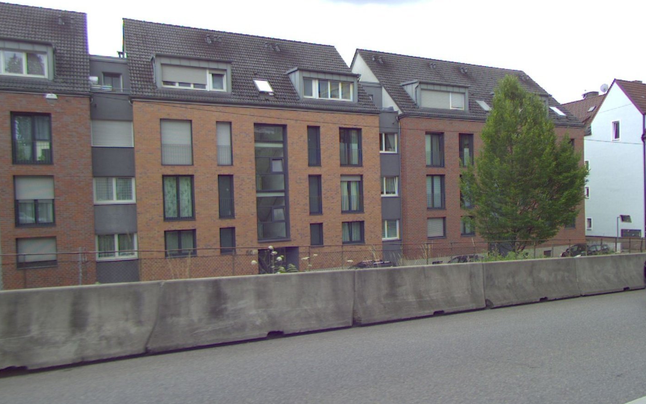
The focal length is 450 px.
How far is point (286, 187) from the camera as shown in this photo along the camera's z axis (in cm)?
2636

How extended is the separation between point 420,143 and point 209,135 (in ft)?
45.6

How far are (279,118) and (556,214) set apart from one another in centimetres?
1516

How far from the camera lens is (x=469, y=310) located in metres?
8.08

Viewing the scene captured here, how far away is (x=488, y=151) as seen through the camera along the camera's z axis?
16688 mm

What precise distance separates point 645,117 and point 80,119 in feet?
148

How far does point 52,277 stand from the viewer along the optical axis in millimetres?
20606

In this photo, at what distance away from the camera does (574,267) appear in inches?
403

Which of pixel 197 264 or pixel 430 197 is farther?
pixel 430 197

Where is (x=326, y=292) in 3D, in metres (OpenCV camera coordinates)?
(0.05, 1.31, 6.82)

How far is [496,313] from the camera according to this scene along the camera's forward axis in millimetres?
7761

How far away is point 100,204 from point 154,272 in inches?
166

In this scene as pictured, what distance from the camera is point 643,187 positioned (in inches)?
1626

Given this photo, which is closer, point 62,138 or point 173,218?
point 62,138

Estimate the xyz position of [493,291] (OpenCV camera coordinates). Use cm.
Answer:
(321, 161, 862)

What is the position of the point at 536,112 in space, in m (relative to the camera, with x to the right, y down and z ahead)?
(7.65, -3.07, 16.61)

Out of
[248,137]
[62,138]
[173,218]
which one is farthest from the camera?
[248,137]

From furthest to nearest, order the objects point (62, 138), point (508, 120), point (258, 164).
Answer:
point (258, 164) > point (62, 138) > point (508, 120)

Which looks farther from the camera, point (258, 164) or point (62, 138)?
point (258, 164)

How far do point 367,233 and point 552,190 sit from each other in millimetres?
13697

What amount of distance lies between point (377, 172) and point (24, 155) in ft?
62.9

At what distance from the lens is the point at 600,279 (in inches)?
415

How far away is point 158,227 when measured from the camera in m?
22.8
